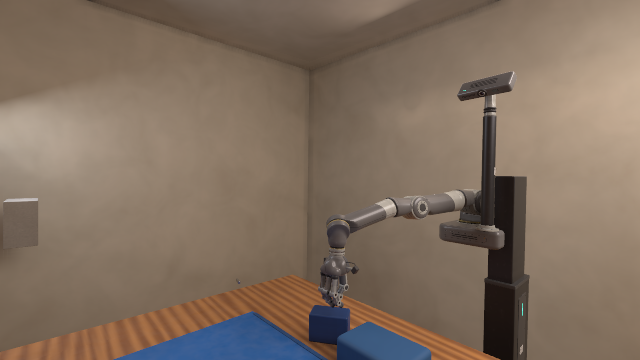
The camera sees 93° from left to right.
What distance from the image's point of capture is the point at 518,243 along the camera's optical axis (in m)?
1.366

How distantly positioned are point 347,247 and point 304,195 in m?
0.783

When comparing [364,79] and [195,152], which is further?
[364,79]

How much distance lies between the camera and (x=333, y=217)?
116.4 cm

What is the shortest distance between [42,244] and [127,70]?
51.57 inches

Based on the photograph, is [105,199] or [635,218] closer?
[635,218]

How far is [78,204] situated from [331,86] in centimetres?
237.5

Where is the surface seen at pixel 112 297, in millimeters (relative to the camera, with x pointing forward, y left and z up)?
(2226, 1514, -857)

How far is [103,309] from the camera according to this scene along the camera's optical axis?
7.189 ft

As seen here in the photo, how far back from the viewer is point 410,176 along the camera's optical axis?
2.507 m

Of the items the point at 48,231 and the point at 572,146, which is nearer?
the point at 572,146

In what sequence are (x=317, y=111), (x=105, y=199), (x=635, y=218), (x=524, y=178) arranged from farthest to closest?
(x=317, y=111), (x=105, y=199), (x=635, y=218), (x=524, y=178)

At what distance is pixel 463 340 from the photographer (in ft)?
7.205

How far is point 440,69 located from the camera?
2.318 meters

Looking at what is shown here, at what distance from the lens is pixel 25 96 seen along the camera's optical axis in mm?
1894

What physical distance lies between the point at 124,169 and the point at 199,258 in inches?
37.14

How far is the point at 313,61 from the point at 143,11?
153.7 centimetres

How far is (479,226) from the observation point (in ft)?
4.392

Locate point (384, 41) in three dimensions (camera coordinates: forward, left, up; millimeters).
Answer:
(2664, -563, 1209)

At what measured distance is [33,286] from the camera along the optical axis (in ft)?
6.361

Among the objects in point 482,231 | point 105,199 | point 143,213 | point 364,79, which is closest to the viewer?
point 482,231

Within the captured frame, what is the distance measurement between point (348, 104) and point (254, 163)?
1.092 metres

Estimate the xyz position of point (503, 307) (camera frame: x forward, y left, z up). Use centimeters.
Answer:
(132.5, -79.7, -55.3)
